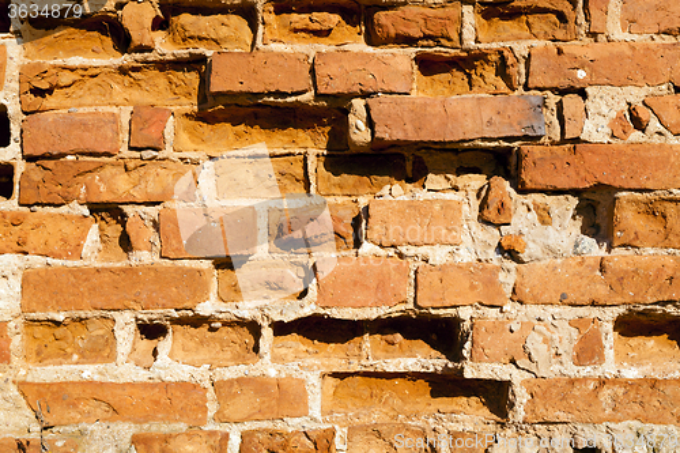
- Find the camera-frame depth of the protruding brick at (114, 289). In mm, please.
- about 742 mm
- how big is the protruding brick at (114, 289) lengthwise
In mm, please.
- about 250 mm
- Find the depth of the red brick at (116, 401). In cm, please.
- about 74.1 cm
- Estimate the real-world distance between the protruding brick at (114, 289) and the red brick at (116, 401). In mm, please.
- about 151 mm
